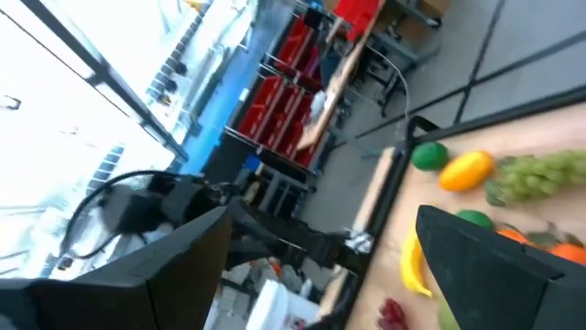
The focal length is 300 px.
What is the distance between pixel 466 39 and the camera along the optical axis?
8.425ft

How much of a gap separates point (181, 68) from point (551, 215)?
4999 millimetres

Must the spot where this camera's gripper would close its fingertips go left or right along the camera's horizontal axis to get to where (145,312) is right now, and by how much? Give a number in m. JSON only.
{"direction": "left", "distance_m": 0.039}

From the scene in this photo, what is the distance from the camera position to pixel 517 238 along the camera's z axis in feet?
1.27

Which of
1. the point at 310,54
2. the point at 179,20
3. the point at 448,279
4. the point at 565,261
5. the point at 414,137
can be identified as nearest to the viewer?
the point at 565,261

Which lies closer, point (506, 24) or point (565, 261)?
point (565, 261)

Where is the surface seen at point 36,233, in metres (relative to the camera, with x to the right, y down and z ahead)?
(-2.908, 0.747, 3.302)

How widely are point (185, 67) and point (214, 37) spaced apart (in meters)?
0.70

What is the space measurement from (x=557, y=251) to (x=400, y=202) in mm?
434

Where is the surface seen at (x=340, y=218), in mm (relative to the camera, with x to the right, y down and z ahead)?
(515, 575, 3302)

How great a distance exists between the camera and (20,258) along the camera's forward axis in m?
3.24

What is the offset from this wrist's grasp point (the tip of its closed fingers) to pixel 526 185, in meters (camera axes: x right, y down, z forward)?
(0.328, 0.009, 0.318)

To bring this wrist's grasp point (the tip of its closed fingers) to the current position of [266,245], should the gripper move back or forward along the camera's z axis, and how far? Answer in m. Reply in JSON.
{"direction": "forward", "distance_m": 0.256}

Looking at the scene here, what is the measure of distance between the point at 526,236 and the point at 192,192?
42.5 centimetres

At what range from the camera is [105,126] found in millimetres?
3669

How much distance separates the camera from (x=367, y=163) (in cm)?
332.1

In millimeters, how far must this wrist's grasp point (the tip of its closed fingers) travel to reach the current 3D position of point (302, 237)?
644

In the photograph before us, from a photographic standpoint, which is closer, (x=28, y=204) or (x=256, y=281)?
(x=256, y=281)

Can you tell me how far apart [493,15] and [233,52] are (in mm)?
3881

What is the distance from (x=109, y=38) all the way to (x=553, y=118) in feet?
12.09

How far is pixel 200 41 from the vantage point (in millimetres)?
4720

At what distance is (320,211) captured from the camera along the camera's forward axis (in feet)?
13.15

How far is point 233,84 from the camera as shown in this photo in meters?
5.08

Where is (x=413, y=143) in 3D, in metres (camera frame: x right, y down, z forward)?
(0.334, -0.066, 0.826)

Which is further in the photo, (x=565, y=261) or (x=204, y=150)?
(x=204, y=150)

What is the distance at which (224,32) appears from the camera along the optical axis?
496.8 centimetres

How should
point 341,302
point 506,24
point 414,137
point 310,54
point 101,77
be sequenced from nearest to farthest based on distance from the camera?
point 341,302 < point 414,137 < point 101,77 < point 506,24 < point 310,54
